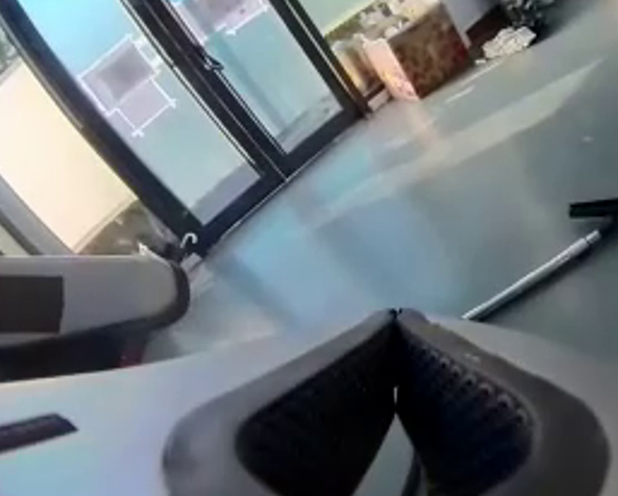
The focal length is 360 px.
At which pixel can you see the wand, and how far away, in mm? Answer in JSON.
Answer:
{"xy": [527, 278], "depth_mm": 966}

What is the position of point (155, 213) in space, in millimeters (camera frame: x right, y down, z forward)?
(-1134, -218, 2726)

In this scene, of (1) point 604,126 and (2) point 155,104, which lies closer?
(1) point 604,126

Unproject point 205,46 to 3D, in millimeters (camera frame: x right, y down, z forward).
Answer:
(-778, -1335, 2311)

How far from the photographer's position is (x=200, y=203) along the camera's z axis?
9.228 feet

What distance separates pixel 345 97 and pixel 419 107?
67.1 cm

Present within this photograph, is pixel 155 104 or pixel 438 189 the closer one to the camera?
pixel 438 189

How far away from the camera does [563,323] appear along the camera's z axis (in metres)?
0.833

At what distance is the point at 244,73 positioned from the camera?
246.4 cm

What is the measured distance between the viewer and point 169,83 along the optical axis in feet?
7.768

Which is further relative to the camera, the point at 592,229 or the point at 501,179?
the point at 501,179

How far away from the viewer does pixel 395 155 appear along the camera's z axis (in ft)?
6.664

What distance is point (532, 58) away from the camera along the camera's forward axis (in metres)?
1.709

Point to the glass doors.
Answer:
(150, 75)

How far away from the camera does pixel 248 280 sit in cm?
216.7

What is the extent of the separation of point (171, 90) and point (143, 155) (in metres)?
0.503

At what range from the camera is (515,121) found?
1469 mm

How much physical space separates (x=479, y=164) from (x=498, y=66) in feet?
3.406

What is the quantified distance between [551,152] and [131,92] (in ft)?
8.448

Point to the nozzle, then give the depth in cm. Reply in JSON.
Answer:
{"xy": [611, 205], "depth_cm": 83.1}
